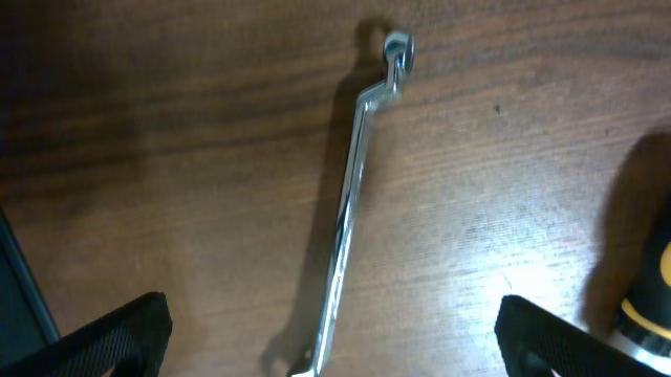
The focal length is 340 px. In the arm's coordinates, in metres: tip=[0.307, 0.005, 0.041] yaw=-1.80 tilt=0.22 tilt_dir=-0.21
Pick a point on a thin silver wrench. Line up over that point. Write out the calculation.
Thin silver wrench: at (383, 92)
Spot straight below the gripper: (333, 244)
Gap right in the image: about 0.018 m
Gap up in the image: about 0.062 m
Image right, in the arm's axes = (cos(yaw), sin(yaw)) = (cos(-1.80), sin(-1.80)) = (-0.227, -0.974)
Image up, in the arm's axes = (-sin(yaw), cos(yaw)) = (0.974, -0.227)
Move = gap right * image right + gap up * image up = 0.018 * (-0.227, -0.974) + 0.062 * (0.974, -0.227) = (0.056, -0.032) m
New position = tip + move = (0.307, 0.005) + (0.056, -0.032) = (0.363, -0.027) m
Length of the move = sqrt(0.056^2 + (-0.032)^2) = 0.064 m
Lined up to begin with (within 0.02 m)? 0.064 >= 0.02, so no
